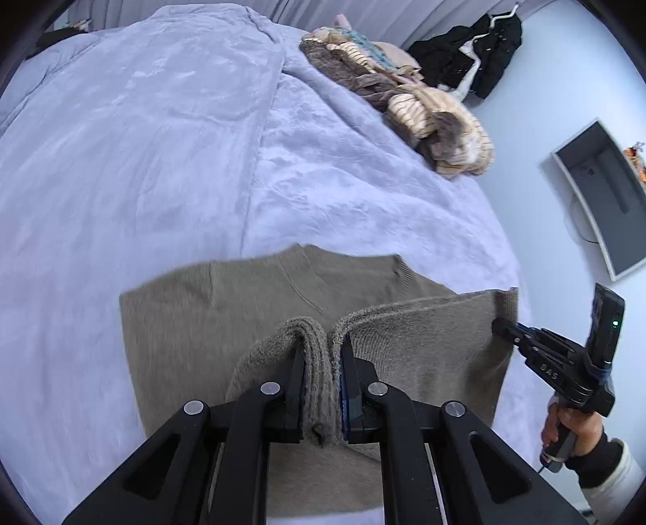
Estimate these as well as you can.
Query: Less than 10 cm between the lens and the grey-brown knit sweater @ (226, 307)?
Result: no
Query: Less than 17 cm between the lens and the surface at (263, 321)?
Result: no
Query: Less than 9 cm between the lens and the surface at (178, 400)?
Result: no
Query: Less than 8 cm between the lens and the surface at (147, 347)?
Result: no
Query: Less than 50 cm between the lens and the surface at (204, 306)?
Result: yes
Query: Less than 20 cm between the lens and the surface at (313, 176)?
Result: no
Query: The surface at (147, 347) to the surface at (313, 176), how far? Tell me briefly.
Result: Taking depth into account, the surface at (147, 347) and the surface at (313, 176) are 30.5 cm apart.
